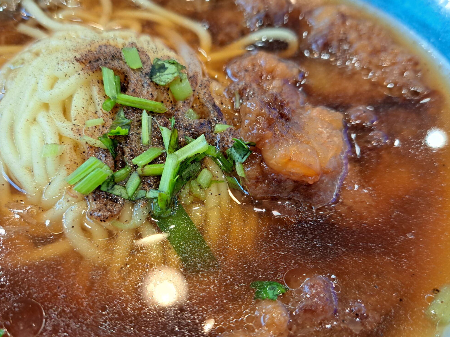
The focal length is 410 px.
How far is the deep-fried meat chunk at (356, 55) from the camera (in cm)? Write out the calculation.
Edges: (302, 63), (421, 63)
Real size ≈ 4.1 cm
Apparent size = 421 - 302 = 119 px
Distance from the camera = focal length · real size / apparent size = 410 · 4.1 / 119 = 14.1 cm
